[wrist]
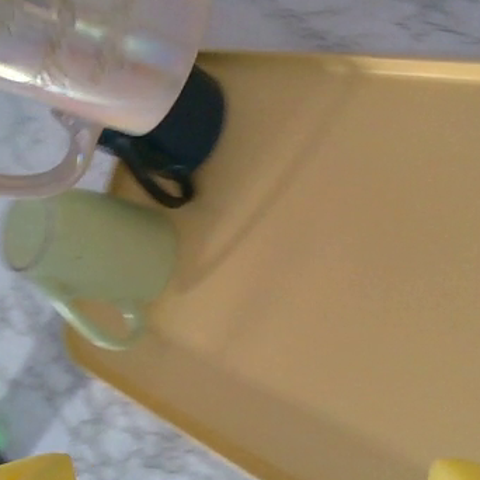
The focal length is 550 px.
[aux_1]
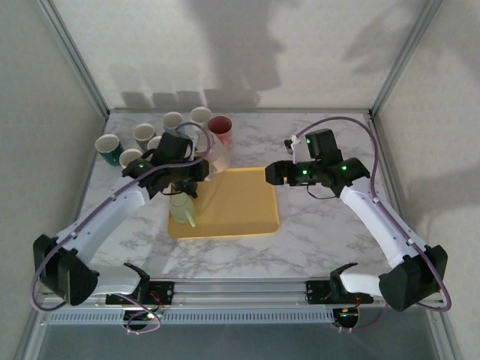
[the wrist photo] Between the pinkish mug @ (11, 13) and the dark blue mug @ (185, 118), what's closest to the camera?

the pinkish mug

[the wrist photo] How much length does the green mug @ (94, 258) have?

0.121 metres

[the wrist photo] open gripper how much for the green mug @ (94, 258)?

0.084 metres

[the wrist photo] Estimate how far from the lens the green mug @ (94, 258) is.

0.367 metres

